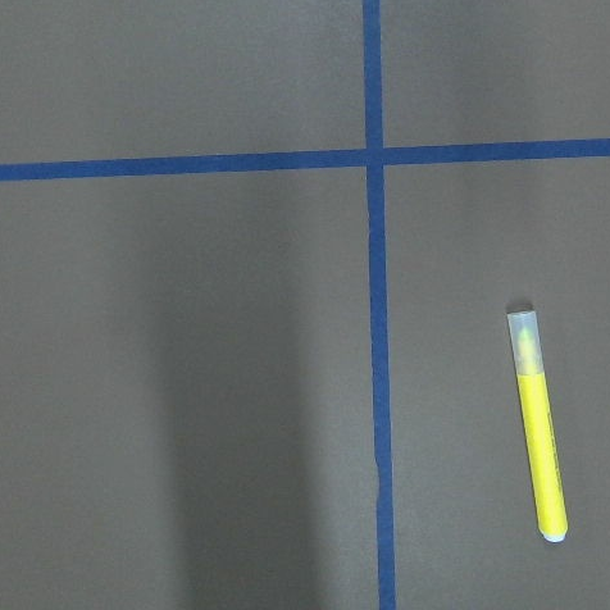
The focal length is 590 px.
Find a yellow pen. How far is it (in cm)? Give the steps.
Pixel: (546, 478)
Edge pixels: (521, 311), (555, 541)
Apparent size = √((555 - 521)² + (541 - 311)²) = 232 px
Actual size ≈ 13.4 cm
Depth = focal length · actual size / apparent size = 590 · 13.4 / 232 = 34.1 cm
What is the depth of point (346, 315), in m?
0.354
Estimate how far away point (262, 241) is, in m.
0.355
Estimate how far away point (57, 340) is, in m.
0.367
